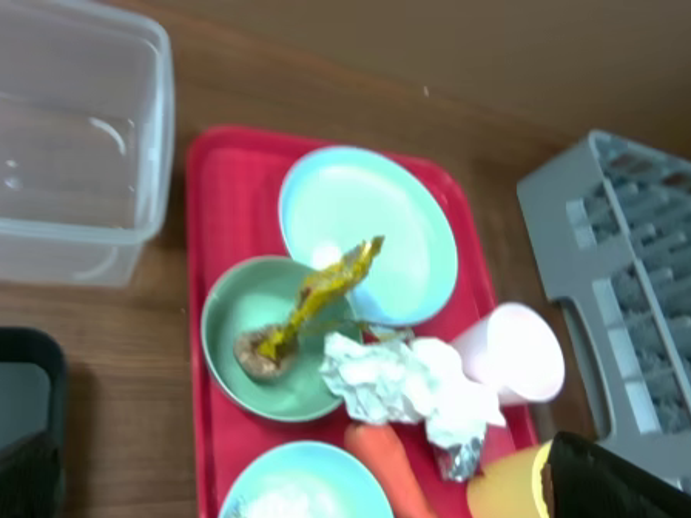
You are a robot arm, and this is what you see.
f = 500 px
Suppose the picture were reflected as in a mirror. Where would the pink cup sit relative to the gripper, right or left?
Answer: Left
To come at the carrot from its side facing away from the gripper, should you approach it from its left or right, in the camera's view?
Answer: Right
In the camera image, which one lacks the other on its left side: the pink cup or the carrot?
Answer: The carrot
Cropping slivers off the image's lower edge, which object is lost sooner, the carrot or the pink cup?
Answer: The carrot
